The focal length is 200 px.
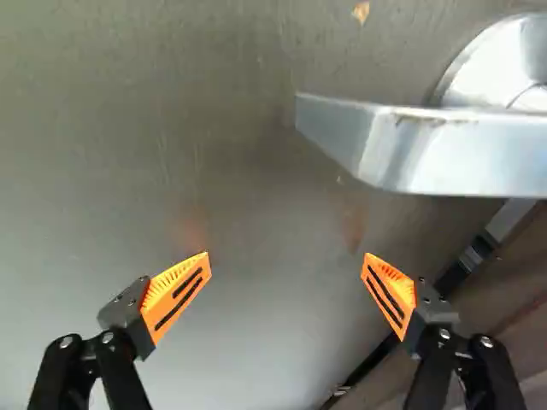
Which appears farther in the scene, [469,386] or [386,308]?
[386,308]

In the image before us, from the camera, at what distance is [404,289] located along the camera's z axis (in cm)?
13.1

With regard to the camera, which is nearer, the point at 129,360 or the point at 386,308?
the point at 129,360

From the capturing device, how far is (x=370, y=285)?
168 millimetres

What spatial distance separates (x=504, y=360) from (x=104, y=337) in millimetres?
191

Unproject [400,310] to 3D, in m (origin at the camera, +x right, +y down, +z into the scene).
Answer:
(0.073, 0.059, 0.125)

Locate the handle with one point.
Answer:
(453, 154)

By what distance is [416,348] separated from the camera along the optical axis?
0.363ft

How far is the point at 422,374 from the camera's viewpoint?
86mm

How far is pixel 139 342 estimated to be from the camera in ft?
0.351

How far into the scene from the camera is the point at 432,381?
8.3 centimetres

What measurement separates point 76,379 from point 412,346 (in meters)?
0.168

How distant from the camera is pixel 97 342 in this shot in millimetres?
97

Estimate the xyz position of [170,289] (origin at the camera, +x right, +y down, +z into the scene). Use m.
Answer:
(-0.072, 0.049, 0.133)

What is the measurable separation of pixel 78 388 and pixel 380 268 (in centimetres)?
18.2

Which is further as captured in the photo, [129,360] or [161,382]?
[161,382]

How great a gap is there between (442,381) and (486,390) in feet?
0.062

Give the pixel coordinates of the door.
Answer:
(172, 154)

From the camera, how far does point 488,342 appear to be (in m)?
0.096
